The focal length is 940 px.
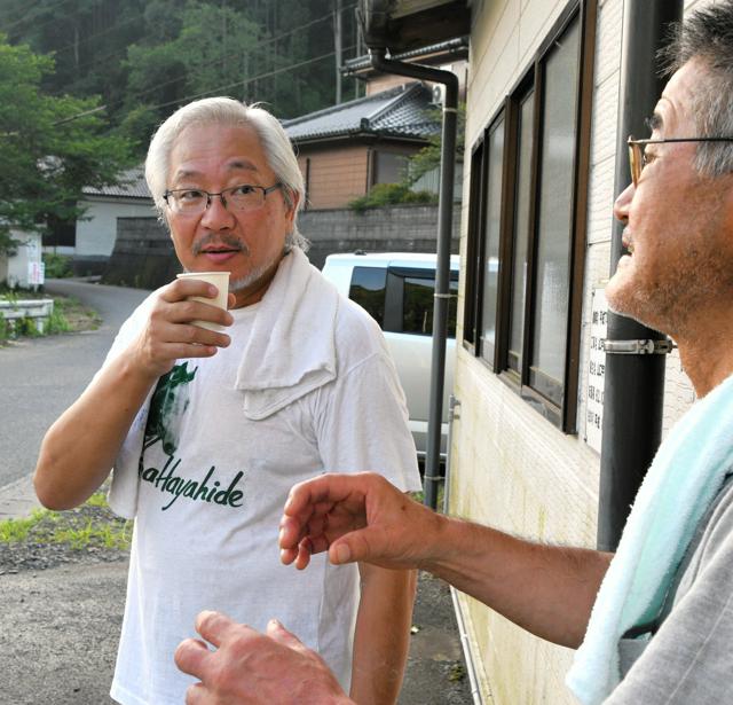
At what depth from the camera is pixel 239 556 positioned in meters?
2.06

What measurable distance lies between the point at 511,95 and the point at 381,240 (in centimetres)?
2211

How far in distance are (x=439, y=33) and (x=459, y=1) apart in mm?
575

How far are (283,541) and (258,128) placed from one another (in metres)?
1.23

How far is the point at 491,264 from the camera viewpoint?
211 inches

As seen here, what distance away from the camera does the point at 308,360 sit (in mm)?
2084

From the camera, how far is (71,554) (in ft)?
21.3

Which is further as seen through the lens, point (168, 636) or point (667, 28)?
point (168, 636)

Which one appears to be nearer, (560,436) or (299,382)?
(299,382)

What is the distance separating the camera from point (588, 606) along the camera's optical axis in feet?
5.04

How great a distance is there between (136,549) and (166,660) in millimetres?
290

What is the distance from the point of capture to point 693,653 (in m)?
0.81

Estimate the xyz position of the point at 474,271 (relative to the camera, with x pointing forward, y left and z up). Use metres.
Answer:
(6.24, -0.72, 0.54)

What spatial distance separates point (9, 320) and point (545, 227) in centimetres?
1931

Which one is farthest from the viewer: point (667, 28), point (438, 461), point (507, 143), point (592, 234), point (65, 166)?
point (65, 166)

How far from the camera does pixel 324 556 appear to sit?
2.09 m

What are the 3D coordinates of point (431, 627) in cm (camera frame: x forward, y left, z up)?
(541, -37, -159)

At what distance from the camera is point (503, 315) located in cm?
430

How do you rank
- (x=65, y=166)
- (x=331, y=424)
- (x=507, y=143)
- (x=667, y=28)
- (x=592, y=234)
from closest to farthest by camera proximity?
(x=667, y=28), (x=331, y=424), (x=592, y=234), (x=507, y=143), (x=65, y=166)

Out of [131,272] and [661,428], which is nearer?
[661,428]

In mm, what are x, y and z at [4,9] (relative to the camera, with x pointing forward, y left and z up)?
(61125, 23608, 22303)

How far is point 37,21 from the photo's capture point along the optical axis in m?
63.1

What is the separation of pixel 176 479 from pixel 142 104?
5459 cm
